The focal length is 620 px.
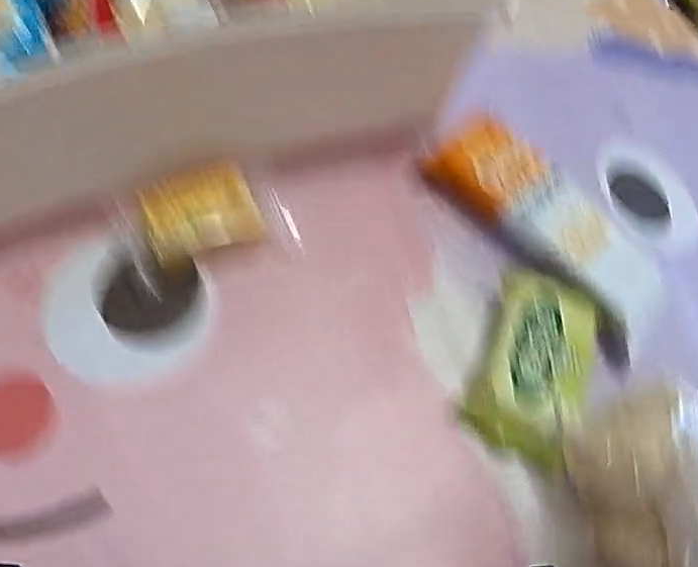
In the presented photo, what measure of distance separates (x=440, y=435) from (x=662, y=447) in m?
0.083

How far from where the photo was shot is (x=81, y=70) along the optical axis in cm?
17.4

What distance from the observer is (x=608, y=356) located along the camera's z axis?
0.252 m

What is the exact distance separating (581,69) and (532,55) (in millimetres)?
33

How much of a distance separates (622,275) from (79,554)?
0.241 meters

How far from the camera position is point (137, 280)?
0.765 ft

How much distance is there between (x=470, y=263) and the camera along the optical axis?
0.858 feet

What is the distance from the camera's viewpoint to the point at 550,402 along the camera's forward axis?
21.7 cm

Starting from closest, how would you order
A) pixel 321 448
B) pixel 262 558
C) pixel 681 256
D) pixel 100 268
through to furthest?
1. pixel 262 558
2. pixel 321 448
3. pixel 100 268
4. pixel 681 256

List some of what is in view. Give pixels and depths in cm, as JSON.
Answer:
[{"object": "small yellow packet", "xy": [197, 211], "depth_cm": 23.0}, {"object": "white tray", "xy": [108, 122], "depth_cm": 20.1}, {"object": "orange-and-white bar", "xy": [532, 205], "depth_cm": 26.0}, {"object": "green packet", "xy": [535, 356], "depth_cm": 22.5}]

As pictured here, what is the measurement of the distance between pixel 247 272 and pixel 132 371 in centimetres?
5.9

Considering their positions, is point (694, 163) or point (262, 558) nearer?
point (262, 558)

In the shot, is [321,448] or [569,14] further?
[569,14]

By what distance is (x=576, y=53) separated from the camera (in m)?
0.360

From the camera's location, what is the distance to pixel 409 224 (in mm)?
266

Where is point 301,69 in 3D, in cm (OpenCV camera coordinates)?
(-1.5, -7.9, 21.7)

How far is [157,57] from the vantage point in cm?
18.4

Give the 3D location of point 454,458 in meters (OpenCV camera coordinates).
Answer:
(0.039, 0.062, 0.218)
